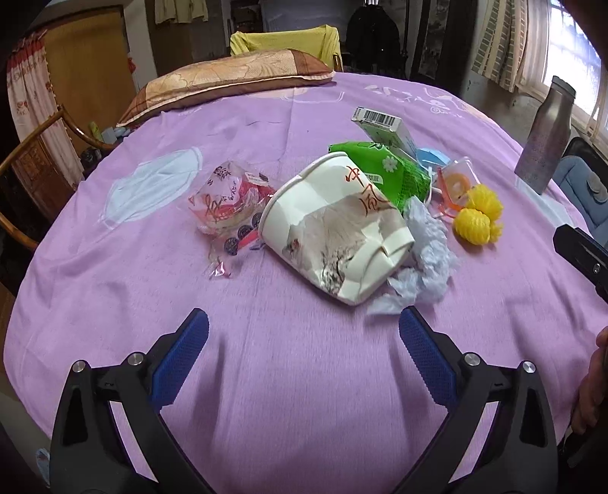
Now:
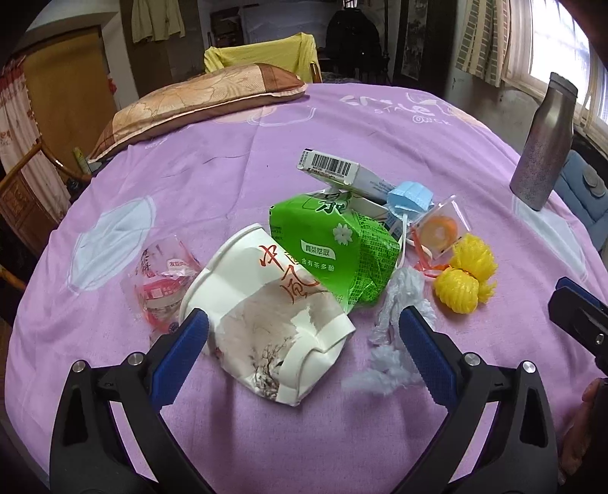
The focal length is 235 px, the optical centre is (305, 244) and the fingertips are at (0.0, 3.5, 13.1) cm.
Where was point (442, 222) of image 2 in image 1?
[458, 177]
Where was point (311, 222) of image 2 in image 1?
[365, 155]
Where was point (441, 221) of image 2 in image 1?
[457, 176]
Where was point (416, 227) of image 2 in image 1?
[441, 170]
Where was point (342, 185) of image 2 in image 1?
[387, 132]
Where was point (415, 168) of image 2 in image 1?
[432, 145]
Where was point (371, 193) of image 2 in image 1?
[405, 146]
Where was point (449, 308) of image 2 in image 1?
[467, 240]
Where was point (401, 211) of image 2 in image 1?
[427, 164]
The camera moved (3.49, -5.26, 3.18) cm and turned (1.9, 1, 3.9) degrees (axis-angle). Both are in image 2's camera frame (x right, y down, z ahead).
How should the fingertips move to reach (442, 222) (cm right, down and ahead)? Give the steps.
In image 1: (458, 177)
Lens distortion: too large to triangulate
Depth: about 15.3 cm
Right of the camera: about 10.2 cm
Down from the camera: about -1.6 cm
From the fingertips = (right, down, depth) - fingertips = (10.2, -1.6, 15.3) - (0.0, 3.5, 13.1) = (10.2, -5.1, 2.2) cm
Would closing now pinch that exact spot? no
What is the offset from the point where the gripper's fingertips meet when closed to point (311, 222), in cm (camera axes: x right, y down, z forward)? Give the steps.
In image 1: (365, 155)
Lens distortion: too large to triangulate
Depth: about 13.9 cm
Right of the camera = (x - centre x) * depth / focal length = (311 - 305) * 13.9 / 235 = 0.4 cm
Down from the camera = (y - centre y) * depth / focal length = (222 - 244) * 13.9 / 235 = -1.3 cm
From the fingertips = (right, down, depth) - fingertips = (0.4, -1.3, 13.9) - (0.0, 3.5, 13.1) = (0.4, -4.8, 0.8) cm
Would closing now pinch that exact spot? no
